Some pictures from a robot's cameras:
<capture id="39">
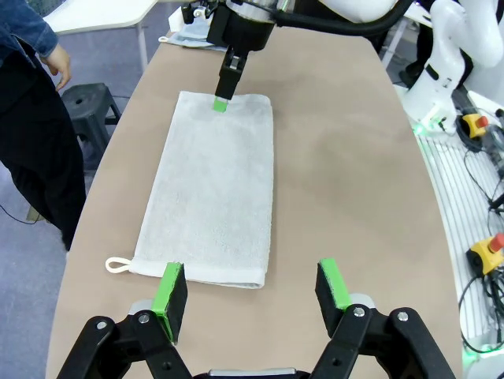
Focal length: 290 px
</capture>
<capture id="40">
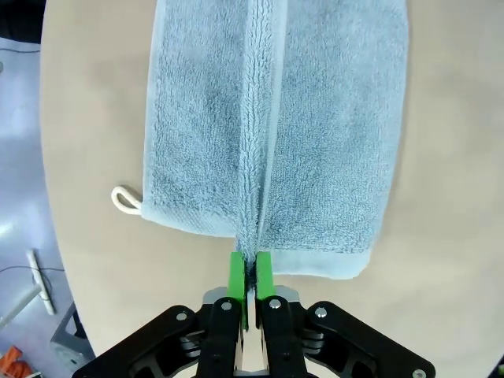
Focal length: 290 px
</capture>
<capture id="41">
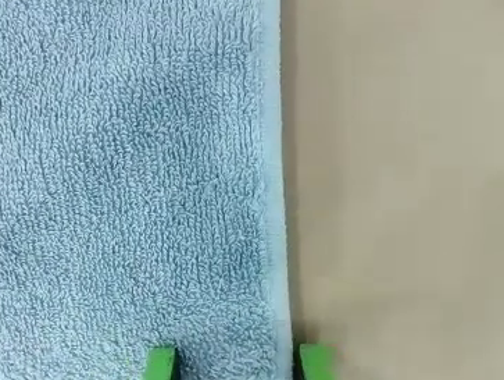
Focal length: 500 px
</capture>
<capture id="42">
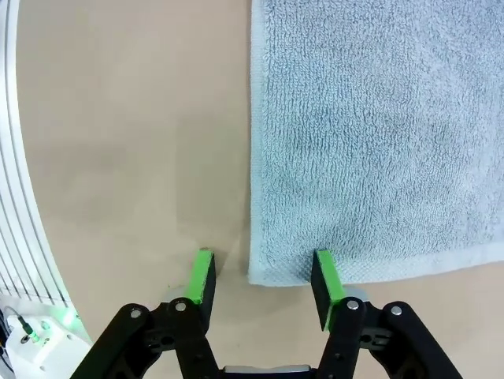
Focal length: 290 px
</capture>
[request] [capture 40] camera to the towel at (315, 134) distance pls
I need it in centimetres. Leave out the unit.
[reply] 18.9
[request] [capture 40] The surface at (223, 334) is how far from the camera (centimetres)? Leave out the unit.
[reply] 9.1
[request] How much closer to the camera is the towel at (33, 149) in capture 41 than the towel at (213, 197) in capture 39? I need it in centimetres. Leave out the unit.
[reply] 27.7
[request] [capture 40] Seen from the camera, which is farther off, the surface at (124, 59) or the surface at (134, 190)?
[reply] surface at (134, 190)
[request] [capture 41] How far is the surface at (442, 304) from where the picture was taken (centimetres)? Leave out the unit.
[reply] 14.8
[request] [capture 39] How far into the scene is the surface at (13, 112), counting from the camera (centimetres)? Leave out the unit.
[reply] 48.1
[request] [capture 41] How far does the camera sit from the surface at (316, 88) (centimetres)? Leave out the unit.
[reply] 13.2
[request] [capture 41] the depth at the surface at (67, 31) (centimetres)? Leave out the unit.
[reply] 12.6
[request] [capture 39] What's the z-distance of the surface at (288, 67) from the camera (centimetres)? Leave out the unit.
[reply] 61.0
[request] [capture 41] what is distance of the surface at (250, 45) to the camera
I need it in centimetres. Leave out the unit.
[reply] 12.9
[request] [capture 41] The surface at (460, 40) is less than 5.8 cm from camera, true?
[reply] no
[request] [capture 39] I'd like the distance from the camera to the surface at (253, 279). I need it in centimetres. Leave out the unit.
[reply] 35.3
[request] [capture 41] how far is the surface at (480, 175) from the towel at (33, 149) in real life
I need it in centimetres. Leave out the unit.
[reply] 12.9
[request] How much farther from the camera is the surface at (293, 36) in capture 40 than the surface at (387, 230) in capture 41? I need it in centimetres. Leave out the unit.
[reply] 2.7
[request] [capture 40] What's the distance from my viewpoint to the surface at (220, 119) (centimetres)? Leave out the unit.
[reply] 19.2
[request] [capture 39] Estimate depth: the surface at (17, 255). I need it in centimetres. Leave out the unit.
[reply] 111.5
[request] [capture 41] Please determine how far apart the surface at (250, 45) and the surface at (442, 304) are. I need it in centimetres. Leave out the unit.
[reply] 9.7
